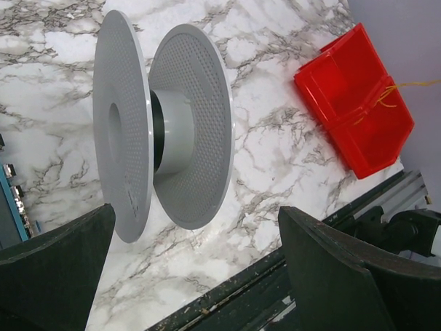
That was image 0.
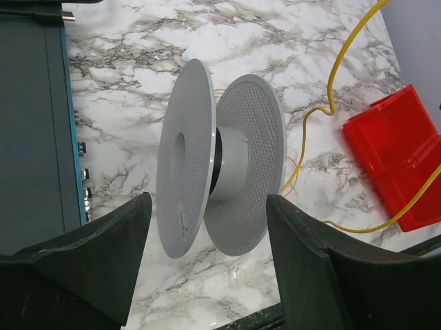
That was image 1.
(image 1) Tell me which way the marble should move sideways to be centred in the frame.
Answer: right
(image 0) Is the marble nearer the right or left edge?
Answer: left
